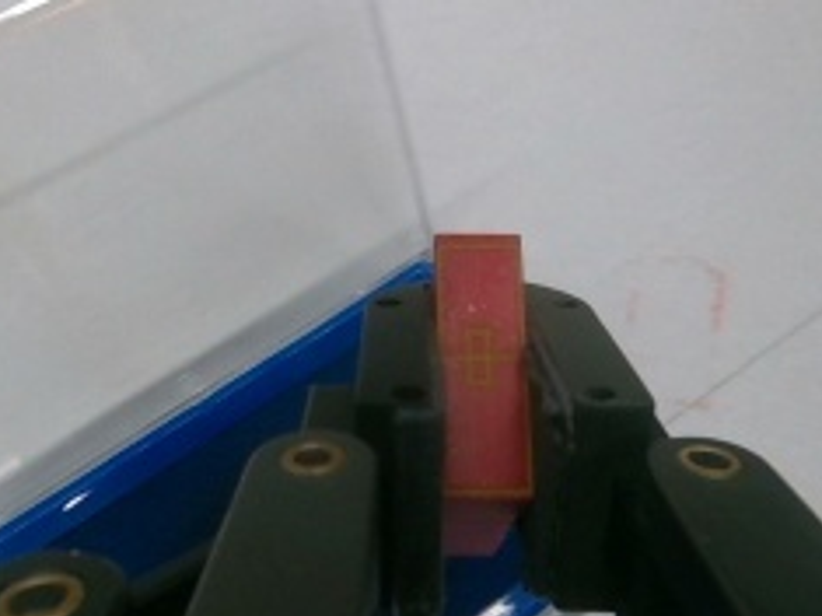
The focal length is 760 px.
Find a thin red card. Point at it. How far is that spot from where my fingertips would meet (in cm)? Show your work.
Where the fingertips would meet: at (450, 387), depth ≈ 10.8 cm
Thin red card: at (480, 376), depth ≈ 10.1 cm
Forward = object depth − fingertip depth = 10.1 − 10.8 = -0.7 cm
Right of the fingertips ≈ 0.4 cm
Down from the fingertips ≈ -0.1 cm
Straight-line distance = √(forward² + right² + down²) = √((-0.7)² + 0.4² + (-0.1)²) = 0.8 cm
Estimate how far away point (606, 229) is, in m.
0.212
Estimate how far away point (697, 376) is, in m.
0.194
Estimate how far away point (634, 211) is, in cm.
21.4
